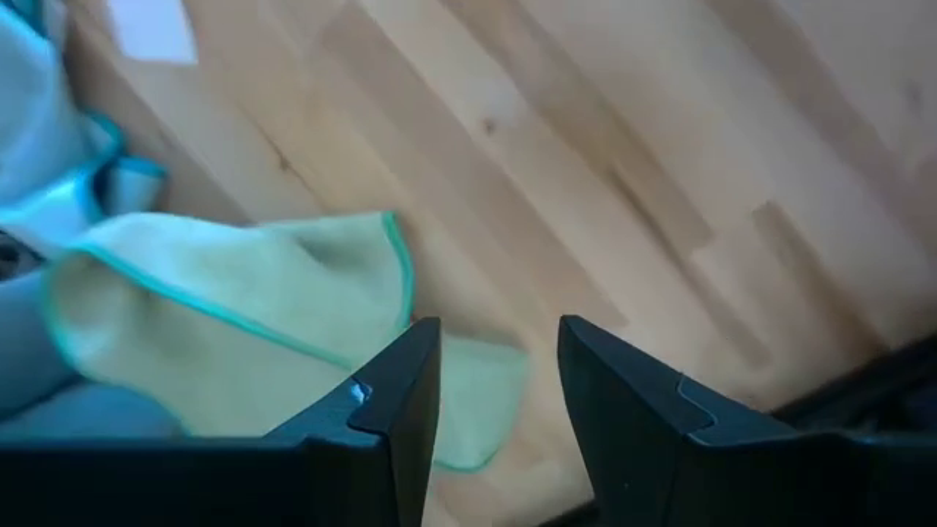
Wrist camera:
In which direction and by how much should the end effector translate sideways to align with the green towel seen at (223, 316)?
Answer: Left by 13.1 centimeters.
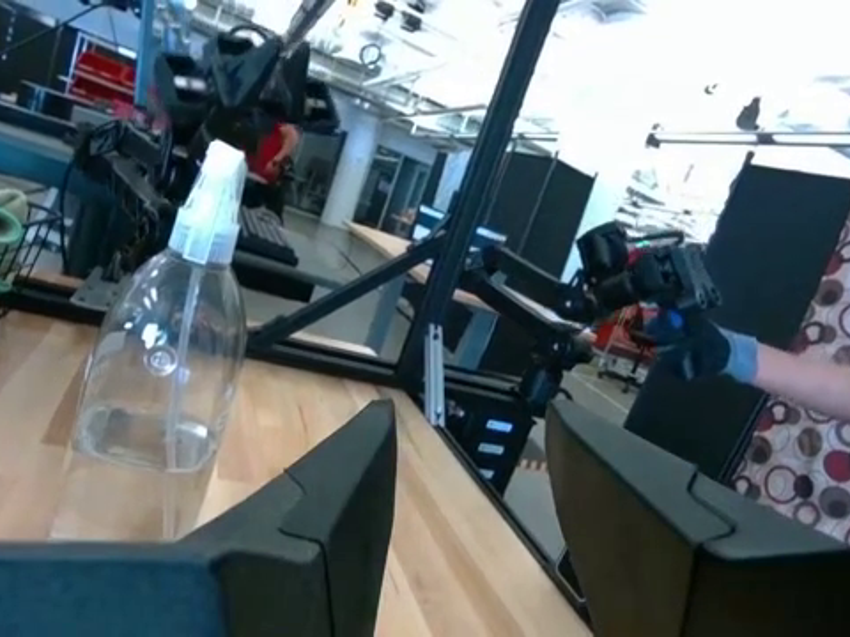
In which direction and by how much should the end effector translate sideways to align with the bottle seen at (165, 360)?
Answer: Left by 13.9 centimeters.
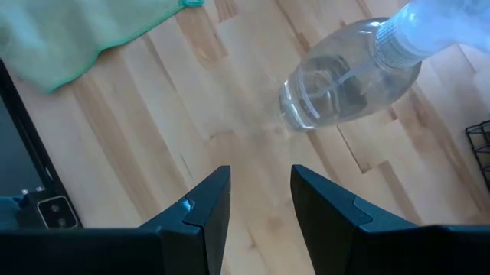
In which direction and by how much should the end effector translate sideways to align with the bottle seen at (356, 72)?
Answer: Right by 6.7 centimeters.
